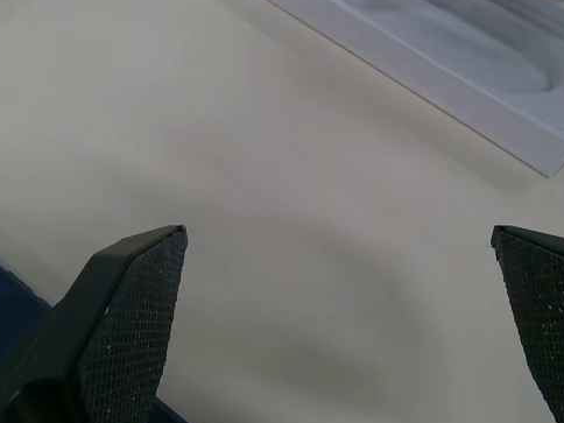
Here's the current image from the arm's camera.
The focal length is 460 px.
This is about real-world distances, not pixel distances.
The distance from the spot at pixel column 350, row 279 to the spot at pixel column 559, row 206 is 96 mm.
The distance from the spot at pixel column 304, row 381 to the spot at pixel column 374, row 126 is 110 mm.
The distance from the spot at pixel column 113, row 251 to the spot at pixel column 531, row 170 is 172 mm.
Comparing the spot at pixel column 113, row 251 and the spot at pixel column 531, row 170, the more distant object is the spot at pixel column 531, row 170.
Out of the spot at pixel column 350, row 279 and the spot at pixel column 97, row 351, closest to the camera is the spot at pixel column 97, row 351.
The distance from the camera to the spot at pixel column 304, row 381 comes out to 127 mm.
